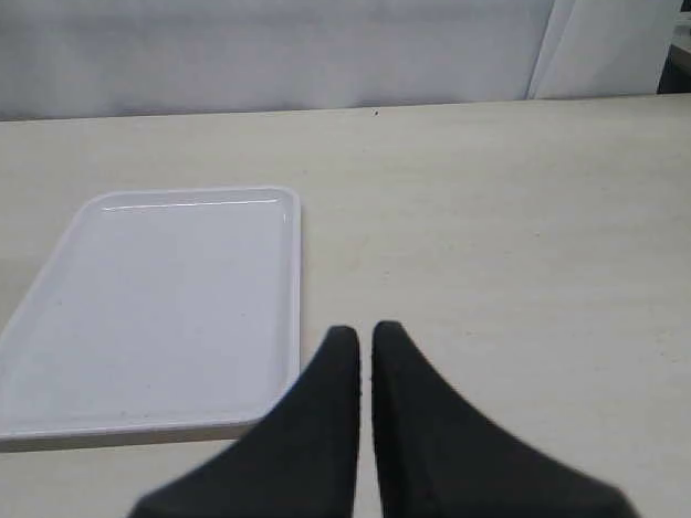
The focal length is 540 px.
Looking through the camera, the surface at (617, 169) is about 0.528 metres away.
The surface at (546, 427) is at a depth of 0.298 metres.
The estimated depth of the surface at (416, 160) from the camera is 0.543 metres.
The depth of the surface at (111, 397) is 0.314 metres.
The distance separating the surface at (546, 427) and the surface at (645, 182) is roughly 0.313 metres.
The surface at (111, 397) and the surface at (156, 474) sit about 0.059 metres from each other.
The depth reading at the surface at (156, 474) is 0.279 metres.
